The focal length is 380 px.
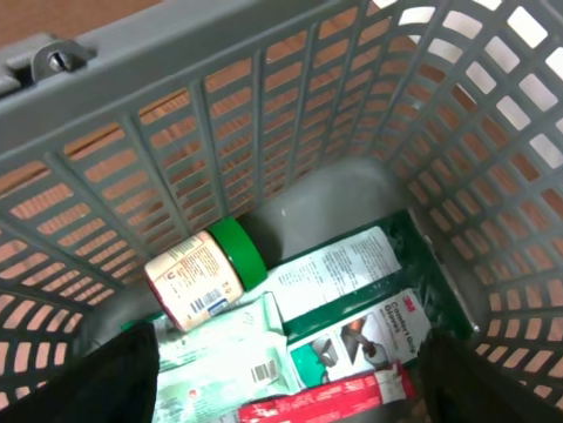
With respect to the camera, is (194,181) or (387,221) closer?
(194,181)

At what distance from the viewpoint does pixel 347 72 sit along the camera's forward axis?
0.269 meters

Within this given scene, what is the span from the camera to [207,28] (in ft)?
0.530

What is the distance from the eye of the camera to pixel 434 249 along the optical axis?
1.281 feet

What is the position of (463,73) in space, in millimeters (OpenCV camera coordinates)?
(136, -103, 278)

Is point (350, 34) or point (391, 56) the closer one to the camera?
point (350, 34)

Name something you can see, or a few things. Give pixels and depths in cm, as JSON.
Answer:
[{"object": "green-lidded jar", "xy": [205, 277], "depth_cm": 29.8}]

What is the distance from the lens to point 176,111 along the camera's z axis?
0.628 feet

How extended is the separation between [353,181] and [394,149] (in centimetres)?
5.5

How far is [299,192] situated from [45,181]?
0.833 ft

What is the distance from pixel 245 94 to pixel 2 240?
0.145 m

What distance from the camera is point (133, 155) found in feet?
0.654

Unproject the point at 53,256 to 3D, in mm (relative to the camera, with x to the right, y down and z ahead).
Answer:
(-137, 27, 231)

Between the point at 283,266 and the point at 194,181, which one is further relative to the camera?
the point at 283,266

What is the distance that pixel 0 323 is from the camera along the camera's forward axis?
0.788ft

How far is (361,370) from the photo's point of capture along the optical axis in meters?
0.344

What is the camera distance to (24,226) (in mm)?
193

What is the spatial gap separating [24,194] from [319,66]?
176 mm
